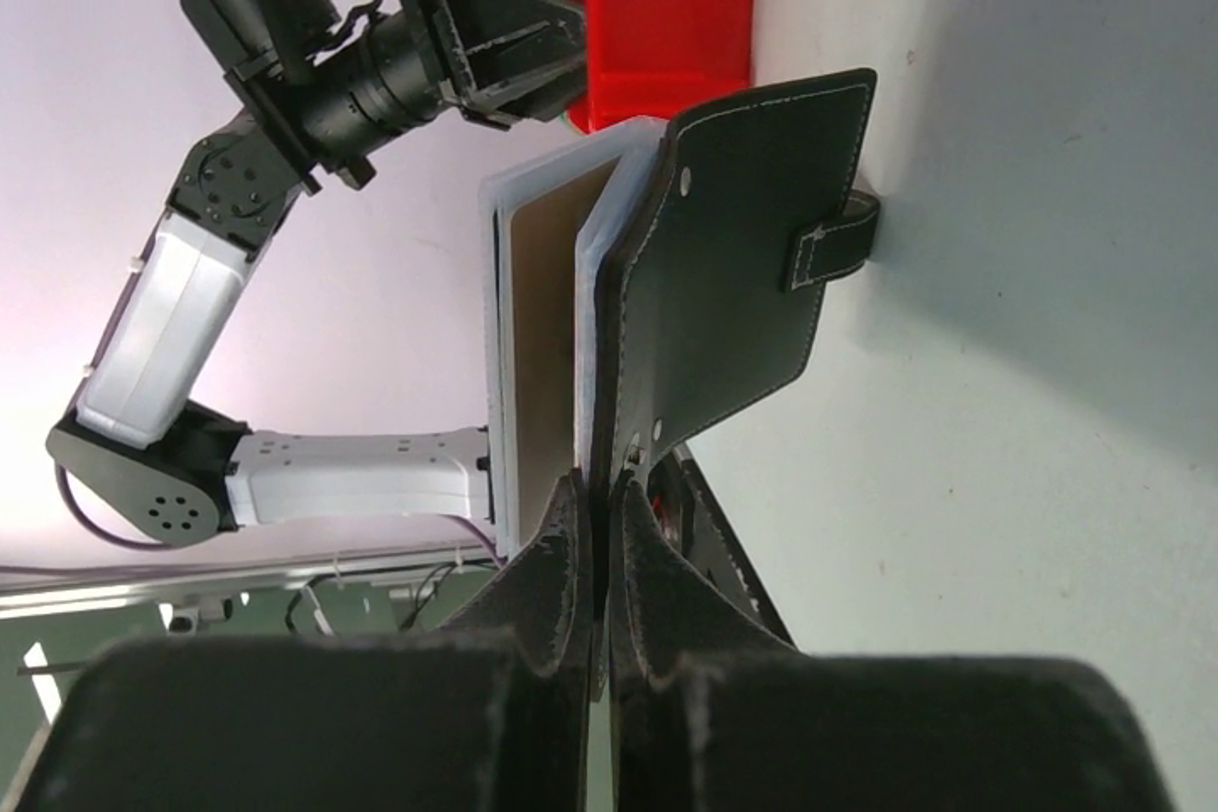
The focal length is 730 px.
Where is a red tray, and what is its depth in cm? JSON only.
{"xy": [670, 46], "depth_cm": 33.6}
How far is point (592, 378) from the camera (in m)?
0.120
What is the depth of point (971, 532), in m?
0.197
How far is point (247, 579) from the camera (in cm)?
95.0
